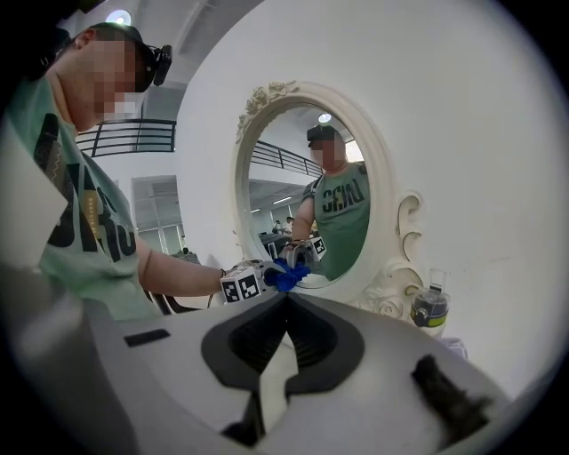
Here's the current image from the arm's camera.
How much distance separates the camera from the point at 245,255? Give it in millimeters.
508 millimeters
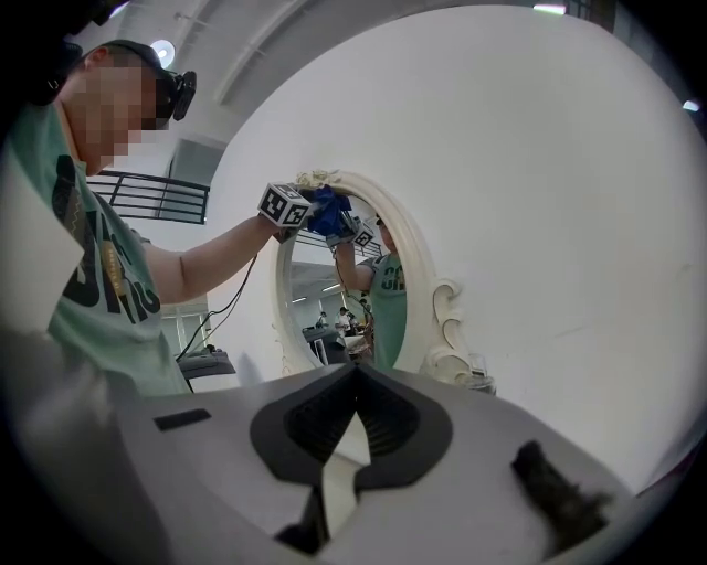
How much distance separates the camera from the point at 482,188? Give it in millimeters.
230 millimeters
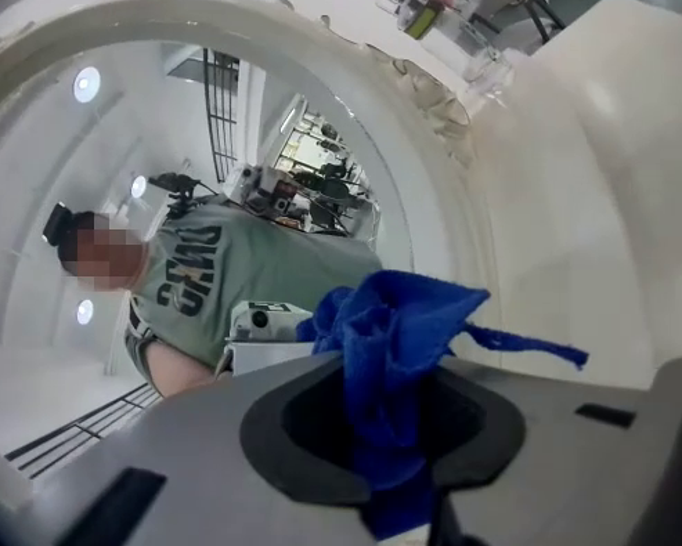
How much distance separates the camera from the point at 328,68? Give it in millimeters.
134 millimeters
